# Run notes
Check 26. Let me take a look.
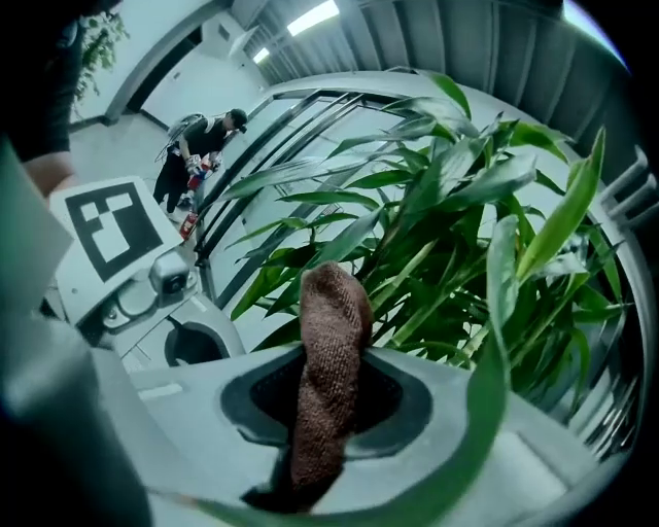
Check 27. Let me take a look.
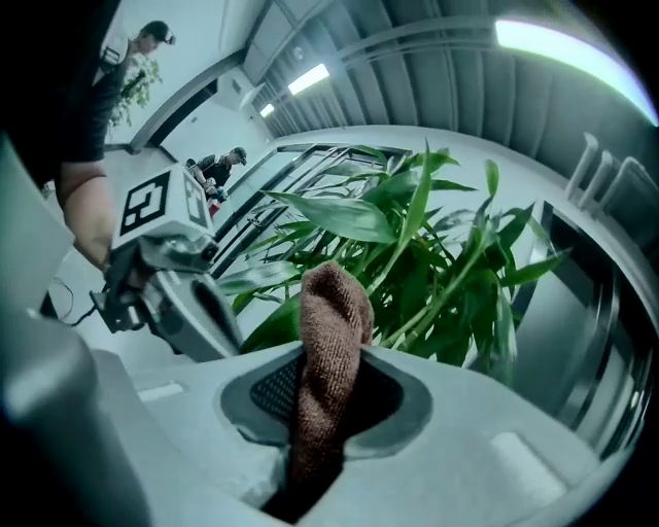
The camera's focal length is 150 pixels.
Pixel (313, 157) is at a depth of 2.08 m.
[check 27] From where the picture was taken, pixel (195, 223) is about 0.11 m away.
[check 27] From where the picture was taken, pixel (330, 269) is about 0.10 m away.
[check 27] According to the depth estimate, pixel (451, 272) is 0.23 m from the camera.
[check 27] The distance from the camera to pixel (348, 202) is 0.19 m.
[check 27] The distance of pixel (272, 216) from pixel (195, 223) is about 1.72 m.
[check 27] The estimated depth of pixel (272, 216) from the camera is 1.67 m.
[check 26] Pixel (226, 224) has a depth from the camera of 1.47 m.
